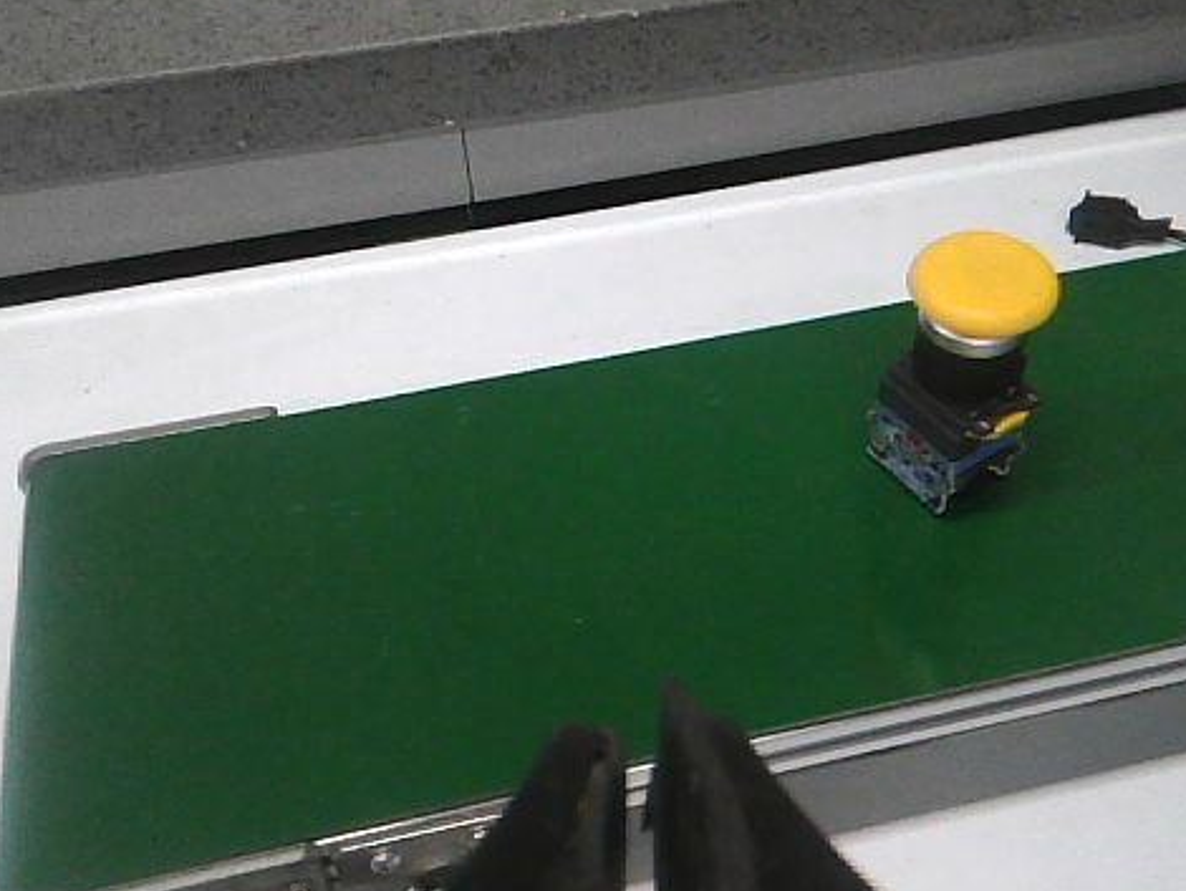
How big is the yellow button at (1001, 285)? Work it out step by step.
Actual size ≈ 3.6 cm
Edge pixels: (909, 285), (1058, 285)
Size in pixels = 1058 − 909 = 149 px
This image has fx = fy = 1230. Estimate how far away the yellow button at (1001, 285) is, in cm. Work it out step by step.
Distance from the camera = focal length × actual size ÷ size in pixels = 1230 × 3.6 ÷ 149 = 29.7 cm
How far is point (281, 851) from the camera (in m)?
0.30
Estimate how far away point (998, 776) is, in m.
0.37
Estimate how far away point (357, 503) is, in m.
0.38
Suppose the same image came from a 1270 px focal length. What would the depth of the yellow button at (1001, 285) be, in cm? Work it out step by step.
Distance from the camera = focal length × actual size ÷ size in pixels = 1270 × 3.6 ÷ 149 = 30.7 cm
